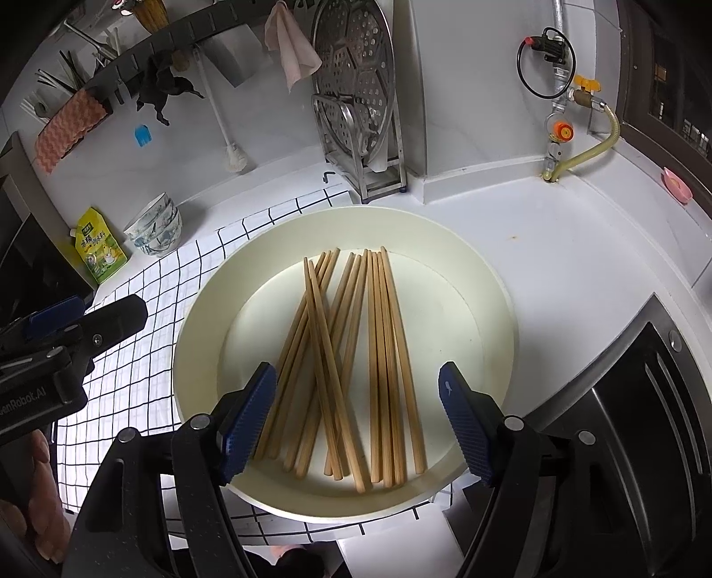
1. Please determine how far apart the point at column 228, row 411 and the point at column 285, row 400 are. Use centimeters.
A string stretched from the point at column 228, row 411 to the point at column 285, row 400 would measure 15.9 centimetres.
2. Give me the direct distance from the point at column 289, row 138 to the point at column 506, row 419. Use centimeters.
The real-world distance between the point at column 289, row 138 and the point at column 506, row 419 is approximately 60.0 centimetres.
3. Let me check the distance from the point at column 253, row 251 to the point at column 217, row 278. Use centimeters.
In the real scene, the point at column 253, row 251 and the point at column 217, row 278 are separated by 5.0 centimetres, point to point.
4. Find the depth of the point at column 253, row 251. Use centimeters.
The point at column 253, row 251 is at a depth of 28.5 centimetres.
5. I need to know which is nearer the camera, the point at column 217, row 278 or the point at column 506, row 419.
Out of the point at column 217, row 278 and the point at column 506, row 419, closest to the camera is the point at column 506, row 419.
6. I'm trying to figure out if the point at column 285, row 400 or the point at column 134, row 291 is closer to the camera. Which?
Between the point at column 285, row 400 and the point at column 134, row 291, the lens is nearest to the point at column 285, row 400.
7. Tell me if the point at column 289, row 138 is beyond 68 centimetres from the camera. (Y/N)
N.
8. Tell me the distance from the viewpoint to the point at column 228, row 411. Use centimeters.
The scene depth at the point at column 228, row 411 is 7.6 centimetres.
